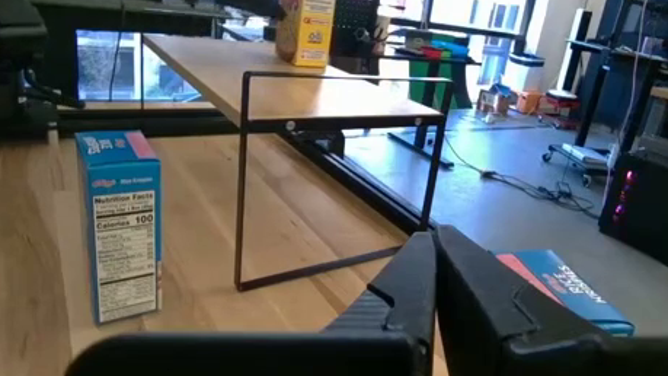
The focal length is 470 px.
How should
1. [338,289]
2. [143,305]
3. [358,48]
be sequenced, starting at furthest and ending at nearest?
[358,48], [338,289], [143,305]

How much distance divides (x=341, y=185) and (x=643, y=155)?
2.525 meters

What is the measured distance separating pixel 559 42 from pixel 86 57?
192.08 inches

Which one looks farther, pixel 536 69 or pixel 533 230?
pixel 536 69

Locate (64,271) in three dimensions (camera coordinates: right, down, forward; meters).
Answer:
(-0.214, 0.066, 0.410)

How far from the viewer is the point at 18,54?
2.018ft

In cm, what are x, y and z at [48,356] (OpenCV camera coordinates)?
(-18.0, 10.7, 33.0)

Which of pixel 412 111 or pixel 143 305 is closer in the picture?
pixel 143 305

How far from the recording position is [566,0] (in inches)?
176.97

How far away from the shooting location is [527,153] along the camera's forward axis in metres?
3.860

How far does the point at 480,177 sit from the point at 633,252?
1150 millimetres

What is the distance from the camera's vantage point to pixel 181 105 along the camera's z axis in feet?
2.720

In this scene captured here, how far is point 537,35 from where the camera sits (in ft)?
15.060

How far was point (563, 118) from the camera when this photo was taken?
15.544 feet

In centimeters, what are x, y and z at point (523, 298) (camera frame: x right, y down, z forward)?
(2.8, 1.6, 6.7)

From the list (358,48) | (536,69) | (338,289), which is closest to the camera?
(338,289)

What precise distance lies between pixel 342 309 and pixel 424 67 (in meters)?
3.062

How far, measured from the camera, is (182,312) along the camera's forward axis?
1.242 ft

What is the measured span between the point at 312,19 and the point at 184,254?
1.018ft

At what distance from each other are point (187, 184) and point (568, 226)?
264.0 cm

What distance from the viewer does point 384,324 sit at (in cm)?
6.2

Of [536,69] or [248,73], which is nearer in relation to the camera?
[248,73]

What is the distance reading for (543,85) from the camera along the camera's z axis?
4.867 metres
